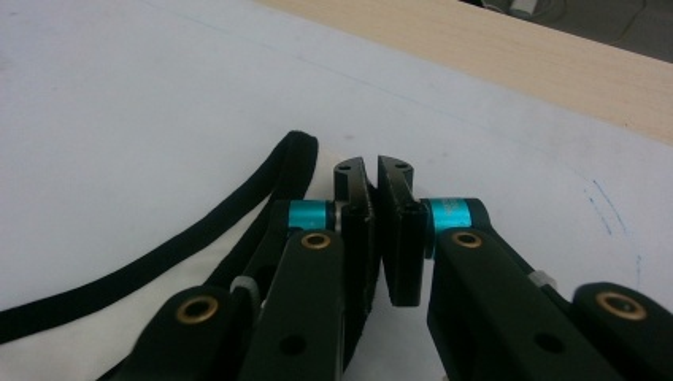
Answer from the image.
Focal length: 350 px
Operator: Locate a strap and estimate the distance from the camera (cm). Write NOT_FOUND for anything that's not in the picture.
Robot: (199, 238), 11 centimetres
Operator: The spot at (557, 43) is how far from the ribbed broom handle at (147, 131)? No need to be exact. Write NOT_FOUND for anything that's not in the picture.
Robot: NOT_FOUND
